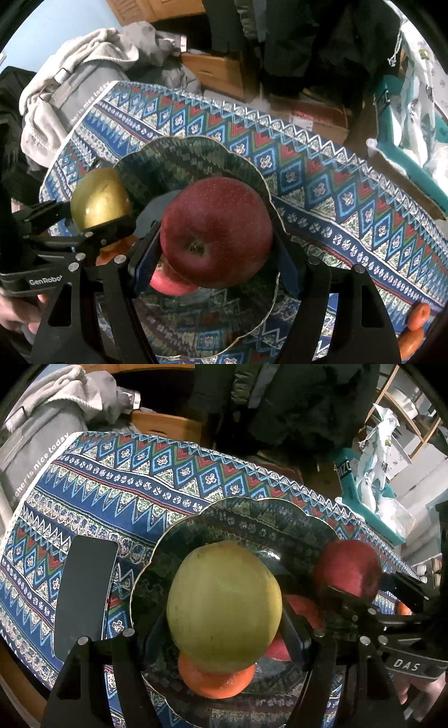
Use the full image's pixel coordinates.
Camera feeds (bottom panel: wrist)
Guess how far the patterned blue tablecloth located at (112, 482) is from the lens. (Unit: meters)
About 0.182 m.
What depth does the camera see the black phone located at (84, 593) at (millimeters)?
About 142 mm.
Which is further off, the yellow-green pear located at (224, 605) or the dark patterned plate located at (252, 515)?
The dark patterned plate.
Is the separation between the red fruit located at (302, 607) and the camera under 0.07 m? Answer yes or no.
No.
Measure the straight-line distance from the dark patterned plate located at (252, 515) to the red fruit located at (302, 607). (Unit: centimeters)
About 12.2 cm.
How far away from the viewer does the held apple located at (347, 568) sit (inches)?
About 4.1 in.
